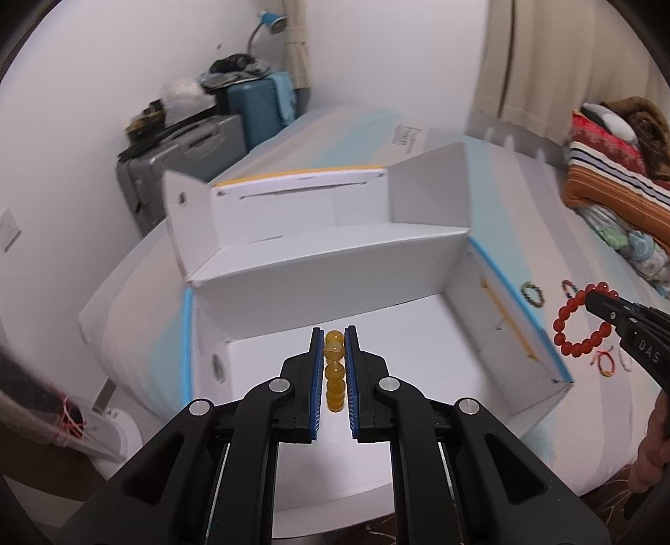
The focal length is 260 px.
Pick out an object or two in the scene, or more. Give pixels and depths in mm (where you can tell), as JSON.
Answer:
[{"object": "yellow bead bracelet", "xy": [334, 371]}, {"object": "open white box", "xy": [419, 260], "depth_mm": 309}]

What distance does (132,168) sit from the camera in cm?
53.4

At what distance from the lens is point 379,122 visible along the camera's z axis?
0.991 metres

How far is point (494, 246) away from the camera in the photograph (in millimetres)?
482

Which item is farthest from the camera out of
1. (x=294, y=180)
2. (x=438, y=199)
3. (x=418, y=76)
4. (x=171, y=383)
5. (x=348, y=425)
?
(x=418, y=76)

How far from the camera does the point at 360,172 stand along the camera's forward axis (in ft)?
1.564

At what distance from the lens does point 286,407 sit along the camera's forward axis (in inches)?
2.78

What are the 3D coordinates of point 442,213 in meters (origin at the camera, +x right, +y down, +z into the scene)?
(0.161, -0.092, 0.348)

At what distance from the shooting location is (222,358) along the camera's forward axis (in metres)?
0.282

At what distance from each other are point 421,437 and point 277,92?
1.215m

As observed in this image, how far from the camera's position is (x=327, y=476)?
213 mm

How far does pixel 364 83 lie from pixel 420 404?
136.2cm

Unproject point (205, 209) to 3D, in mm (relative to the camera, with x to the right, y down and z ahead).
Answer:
(-203, -105, 364)

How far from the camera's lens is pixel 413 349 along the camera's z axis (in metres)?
0.320

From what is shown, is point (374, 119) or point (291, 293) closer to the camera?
point (291, 293)

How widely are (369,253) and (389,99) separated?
1.148 m

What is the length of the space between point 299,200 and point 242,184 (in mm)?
111

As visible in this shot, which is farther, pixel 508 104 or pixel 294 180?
pixel 508 104
